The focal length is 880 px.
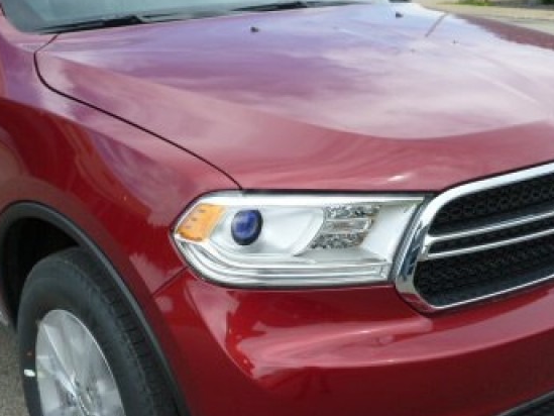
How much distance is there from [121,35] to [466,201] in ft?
3.91

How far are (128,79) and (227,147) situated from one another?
1.45ft

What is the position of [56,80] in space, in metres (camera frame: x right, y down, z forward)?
(-0.57, -0.33, 2.26)

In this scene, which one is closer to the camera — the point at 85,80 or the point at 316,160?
the point at 316,160

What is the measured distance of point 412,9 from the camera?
330 centimetres

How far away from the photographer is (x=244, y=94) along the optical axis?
204 cm

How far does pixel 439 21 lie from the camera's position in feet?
9.90

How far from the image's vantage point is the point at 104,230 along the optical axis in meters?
1.95

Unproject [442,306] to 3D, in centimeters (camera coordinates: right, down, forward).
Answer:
(34, 20, 185)

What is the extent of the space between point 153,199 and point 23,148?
577 mm

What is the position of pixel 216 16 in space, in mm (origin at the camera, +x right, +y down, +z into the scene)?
(-195, -612, 2820)

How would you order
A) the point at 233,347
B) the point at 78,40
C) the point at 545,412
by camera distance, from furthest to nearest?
the point at 78,40 > the point at 545,412 > the point at 233,347

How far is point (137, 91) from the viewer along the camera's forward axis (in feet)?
6.89

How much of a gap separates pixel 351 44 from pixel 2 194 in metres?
1.06

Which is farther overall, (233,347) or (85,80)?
(85,80)

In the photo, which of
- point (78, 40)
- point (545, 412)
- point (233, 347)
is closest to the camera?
point (233, 347)

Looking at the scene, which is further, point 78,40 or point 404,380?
point 78,40

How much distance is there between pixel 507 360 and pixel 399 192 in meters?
0.43

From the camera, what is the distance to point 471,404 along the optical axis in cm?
184

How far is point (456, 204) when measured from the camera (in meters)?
1.83

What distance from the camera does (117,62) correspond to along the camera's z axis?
228cm

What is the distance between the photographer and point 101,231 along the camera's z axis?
197 cm

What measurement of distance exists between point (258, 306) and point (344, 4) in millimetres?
1762
